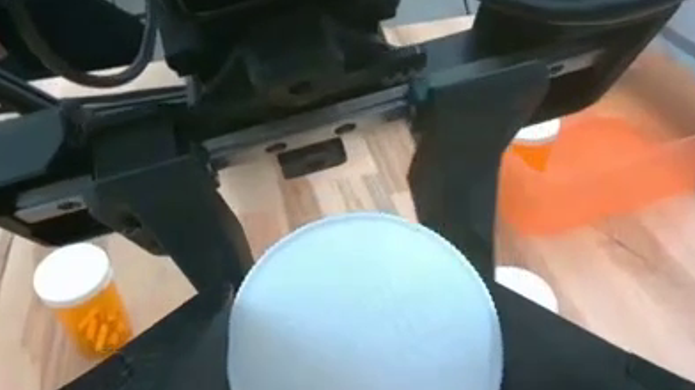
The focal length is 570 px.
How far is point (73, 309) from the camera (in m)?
0.344
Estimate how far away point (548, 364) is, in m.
0.074
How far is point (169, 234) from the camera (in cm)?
14.1
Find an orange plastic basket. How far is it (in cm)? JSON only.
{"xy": [663, 156], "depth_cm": 40.6}
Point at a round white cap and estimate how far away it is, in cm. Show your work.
Pixel: (73, 272)
Edges: (36, 293), (107, 257)
Size in the image = sqrt((107 - 36)**2 + (293 - 257)**2) = 80 px
True size ~ 4.5 cm
Distance = focal length * true size / size in the image = 570 * 4.5 / 80 = 32.1 cm
